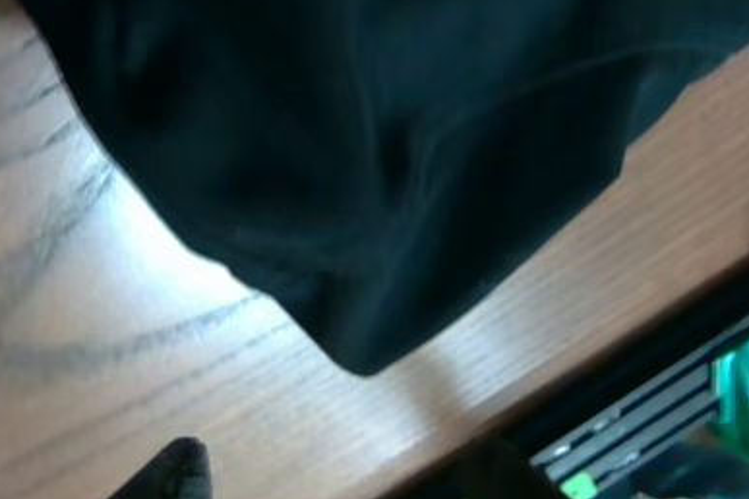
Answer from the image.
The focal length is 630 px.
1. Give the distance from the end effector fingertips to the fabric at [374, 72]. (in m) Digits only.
0.091
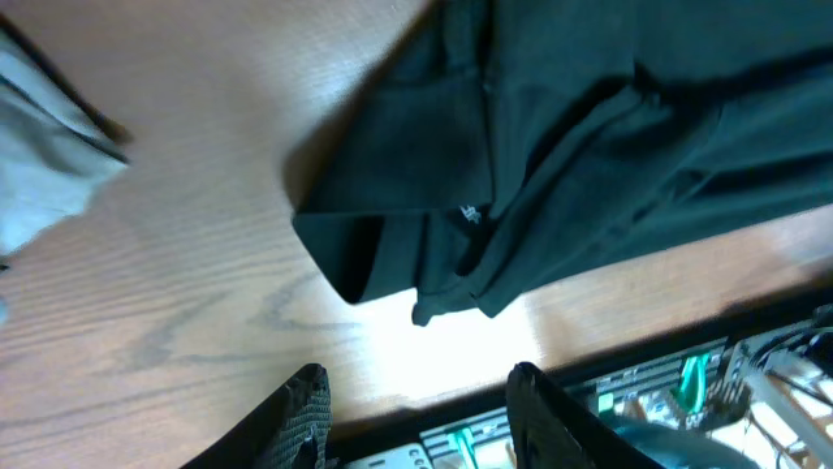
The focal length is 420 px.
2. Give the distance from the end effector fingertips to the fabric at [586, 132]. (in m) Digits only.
0.182
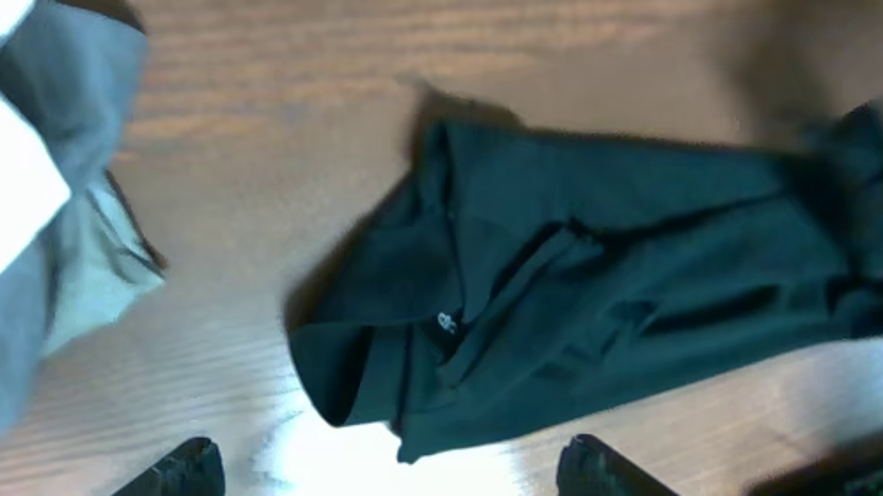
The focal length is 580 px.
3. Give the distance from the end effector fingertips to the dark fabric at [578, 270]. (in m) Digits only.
0.310
